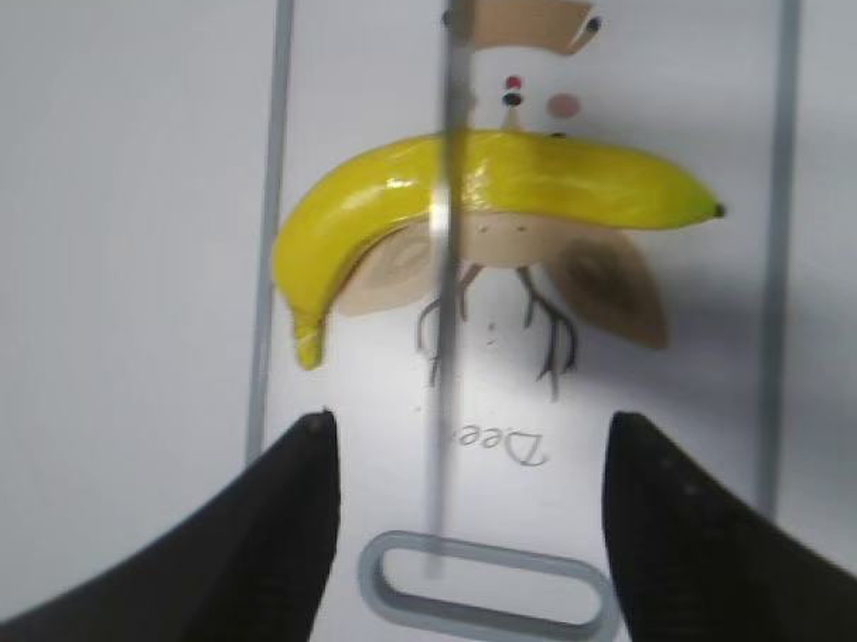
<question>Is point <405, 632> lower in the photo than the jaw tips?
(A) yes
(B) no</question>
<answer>(A) yes</answer>
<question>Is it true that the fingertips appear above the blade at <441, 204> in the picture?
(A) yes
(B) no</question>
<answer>(B) no</answer>
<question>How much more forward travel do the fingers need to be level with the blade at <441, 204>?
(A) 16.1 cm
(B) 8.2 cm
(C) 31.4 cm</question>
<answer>(A) 16.1 cm</answer>
